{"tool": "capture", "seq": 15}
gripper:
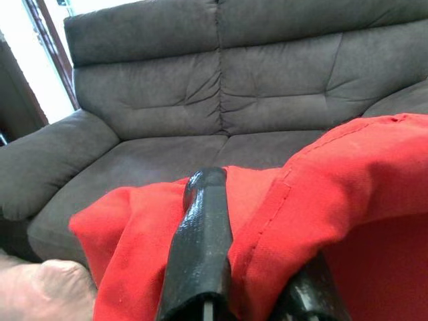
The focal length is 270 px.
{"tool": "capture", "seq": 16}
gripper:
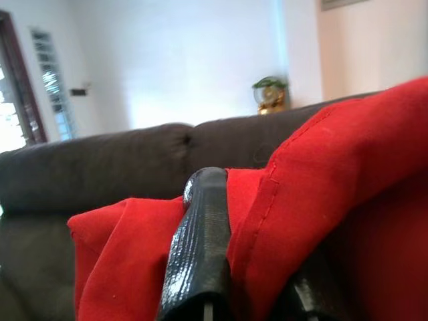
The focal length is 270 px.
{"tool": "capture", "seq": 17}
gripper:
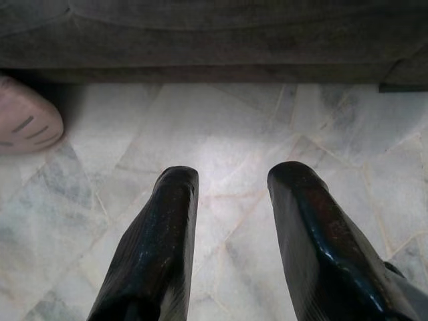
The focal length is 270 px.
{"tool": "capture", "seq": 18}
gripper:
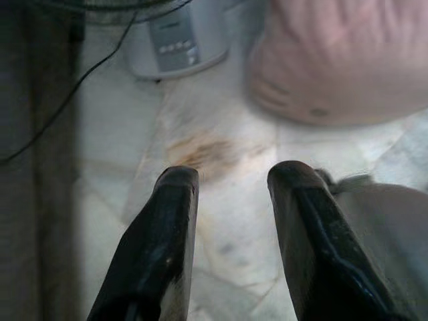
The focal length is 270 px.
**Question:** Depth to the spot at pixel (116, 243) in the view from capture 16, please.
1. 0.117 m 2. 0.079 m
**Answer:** 2.

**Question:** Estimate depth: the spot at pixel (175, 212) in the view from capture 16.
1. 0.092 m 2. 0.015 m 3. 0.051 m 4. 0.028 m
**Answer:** 1.

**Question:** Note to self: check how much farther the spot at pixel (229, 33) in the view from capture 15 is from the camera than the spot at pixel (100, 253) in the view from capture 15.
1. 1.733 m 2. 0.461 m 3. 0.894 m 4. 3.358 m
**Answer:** 3.

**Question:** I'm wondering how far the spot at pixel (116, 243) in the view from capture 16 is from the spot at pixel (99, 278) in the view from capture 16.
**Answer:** 0.010 m

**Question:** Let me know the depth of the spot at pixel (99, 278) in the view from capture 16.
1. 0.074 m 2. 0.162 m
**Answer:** 1.

